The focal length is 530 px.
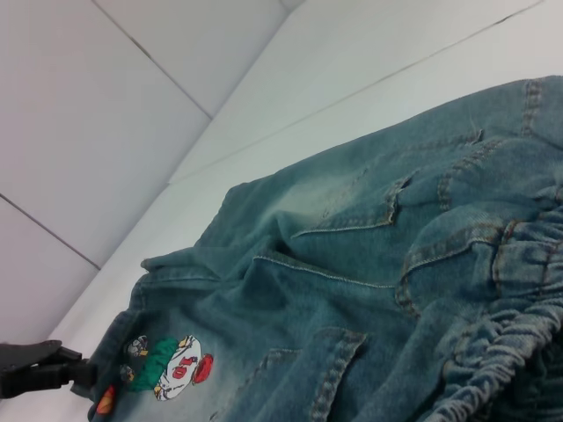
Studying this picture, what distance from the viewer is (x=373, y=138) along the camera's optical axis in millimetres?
488

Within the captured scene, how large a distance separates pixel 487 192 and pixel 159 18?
95.2 cm

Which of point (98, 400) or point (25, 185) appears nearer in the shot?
point (98, 400)

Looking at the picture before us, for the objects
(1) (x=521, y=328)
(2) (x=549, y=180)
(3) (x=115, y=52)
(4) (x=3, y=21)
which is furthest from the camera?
(3) (x=115, y=52)

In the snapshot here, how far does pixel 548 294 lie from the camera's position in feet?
0.756

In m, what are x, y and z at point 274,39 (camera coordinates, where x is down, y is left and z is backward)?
(-0.408, 0.029, -1.258)

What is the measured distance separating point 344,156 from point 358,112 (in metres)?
0.096

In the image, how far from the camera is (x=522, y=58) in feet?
1.375

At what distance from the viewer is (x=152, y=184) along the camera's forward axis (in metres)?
1.037

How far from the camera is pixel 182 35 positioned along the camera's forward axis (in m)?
1.108

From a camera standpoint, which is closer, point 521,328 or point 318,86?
point 521,328

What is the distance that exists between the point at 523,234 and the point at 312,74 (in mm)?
619

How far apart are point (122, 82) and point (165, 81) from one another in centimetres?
9.0

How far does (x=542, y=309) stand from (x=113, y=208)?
870mm

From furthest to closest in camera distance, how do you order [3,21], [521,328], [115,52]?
[115,52], [3,21], [521,328]

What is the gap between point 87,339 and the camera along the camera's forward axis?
0.730 m

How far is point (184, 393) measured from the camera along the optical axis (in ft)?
1.431

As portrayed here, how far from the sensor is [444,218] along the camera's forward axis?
0.291 metres

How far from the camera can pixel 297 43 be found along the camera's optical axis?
3.442 feet

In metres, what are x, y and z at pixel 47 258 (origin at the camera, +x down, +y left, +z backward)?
(0.079, 0.404, -0.908)

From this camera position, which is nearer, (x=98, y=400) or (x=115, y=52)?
(x=98, y=400)

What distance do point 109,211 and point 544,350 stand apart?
2.865ft

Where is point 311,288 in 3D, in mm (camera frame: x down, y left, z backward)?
(53, -17, -364)
